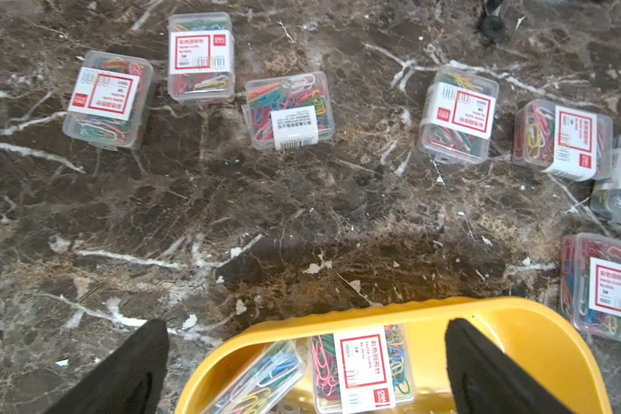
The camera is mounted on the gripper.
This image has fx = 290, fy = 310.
Operator: What two moves in the plane normal to the approach direction would put the TCP in line with the labelled case at x=361, y=367? Answer in centimeters.
Robot: 3.9 centimeters to the right, then 11.2 centimeters down.
Operator: What's the remaining forward stroke to the labelled case at x=361, y=367? Answer in centimeters.
Robot: 5.7 centimeters.
